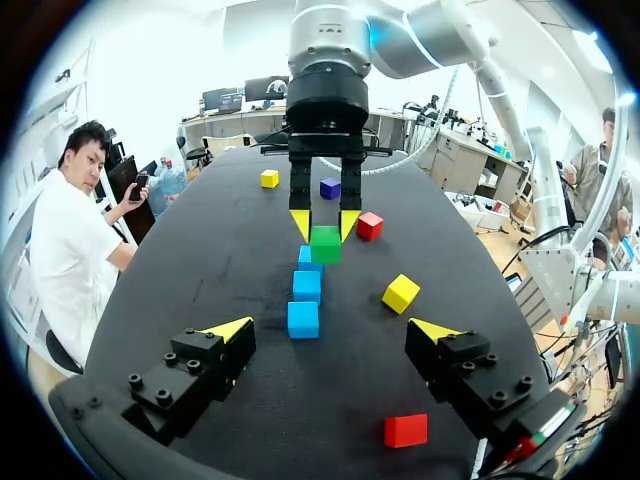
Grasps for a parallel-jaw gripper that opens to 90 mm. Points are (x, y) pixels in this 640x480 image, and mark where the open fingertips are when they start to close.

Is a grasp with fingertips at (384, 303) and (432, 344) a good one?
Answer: No

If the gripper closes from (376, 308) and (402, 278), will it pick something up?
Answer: Yes

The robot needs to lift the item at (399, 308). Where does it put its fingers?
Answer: [[376, 284], [419, 314]]

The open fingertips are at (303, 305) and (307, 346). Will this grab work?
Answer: Yes

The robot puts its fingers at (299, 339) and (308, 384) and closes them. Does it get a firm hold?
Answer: No

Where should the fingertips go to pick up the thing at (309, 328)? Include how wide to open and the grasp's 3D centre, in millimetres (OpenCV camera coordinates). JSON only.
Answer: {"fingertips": [[280, 325], [328, 324]], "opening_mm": 52, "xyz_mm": [-28, 87, 216]}

